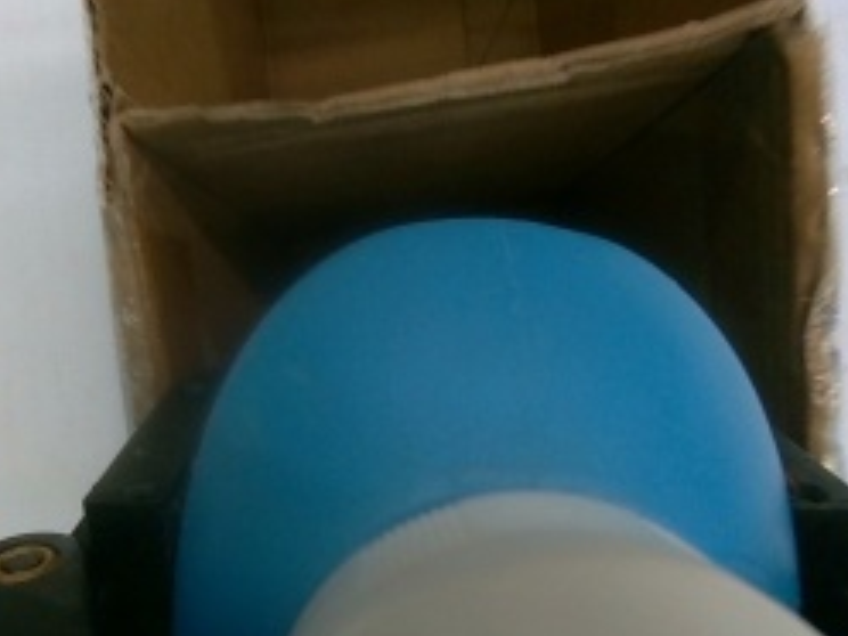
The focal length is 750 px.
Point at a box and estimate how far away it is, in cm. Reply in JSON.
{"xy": [559, 141], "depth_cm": 14.2}
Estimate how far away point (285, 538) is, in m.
0.076
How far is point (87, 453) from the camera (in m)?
0.282
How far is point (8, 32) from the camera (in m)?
0.279
